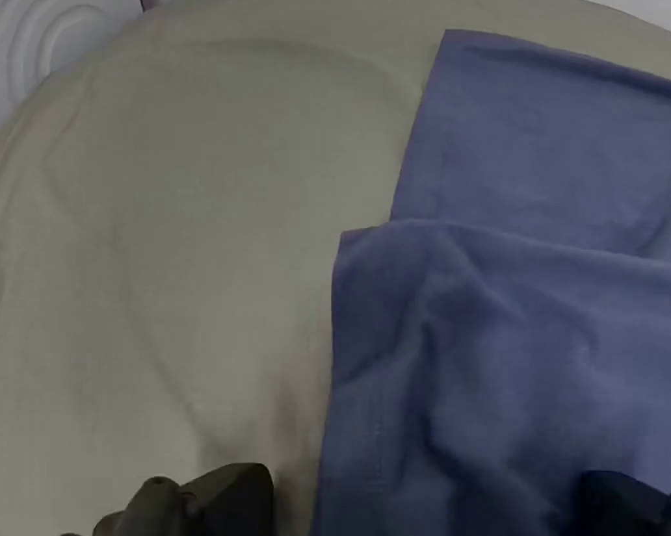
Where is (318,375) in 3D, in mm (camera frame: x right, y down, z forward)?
(-6, 36, 121)

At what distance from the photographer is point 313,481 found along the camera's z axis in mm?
102

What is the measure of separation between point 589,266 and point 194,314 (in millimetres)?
156

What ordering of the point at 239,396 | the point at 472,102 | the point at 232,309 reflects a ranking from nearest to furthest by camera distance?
the point at 239,396 → the point at 232,309 → the point at 472,102

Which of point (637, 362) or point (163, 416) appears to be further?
point (163, 416)

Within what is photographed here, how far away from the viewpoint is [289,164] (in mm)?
188

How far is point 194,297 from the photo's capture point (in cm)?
14.9

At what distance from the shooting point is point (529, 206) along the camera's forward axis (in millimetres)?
146

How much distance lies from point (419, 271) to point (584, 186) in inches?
4.09

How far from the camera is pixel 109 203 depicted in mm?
204

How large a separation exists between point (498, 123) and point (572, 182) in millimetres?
58

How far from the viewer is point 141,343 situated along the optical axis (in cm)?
14.2

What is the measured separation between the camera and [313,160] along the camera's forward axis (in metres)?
0.19

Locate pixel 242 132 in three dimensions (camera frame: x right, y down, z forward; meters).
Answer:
(-0.059, -0.082, 0.215)

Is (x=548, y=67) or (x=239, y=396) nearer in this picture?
(x=239, y=396)

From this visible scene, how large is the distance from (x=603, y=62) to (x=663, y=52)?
0.33 m

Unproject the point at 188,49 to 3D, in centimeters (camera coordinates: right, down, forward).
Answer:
(-18.2, -25.1, 36.8)

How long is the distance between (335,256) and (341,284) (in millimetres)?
18

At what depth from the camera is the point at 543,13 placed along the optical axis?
1.295 feet

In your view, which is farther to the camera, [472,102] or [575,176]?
[472,102]

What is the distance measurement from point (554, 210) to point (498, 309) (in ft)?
0.21

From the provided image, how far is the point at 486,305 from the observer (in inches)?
4.57

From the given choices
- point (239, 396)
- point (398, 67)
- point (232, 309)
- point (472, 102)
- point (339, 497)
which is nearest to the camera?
point (339, 497)
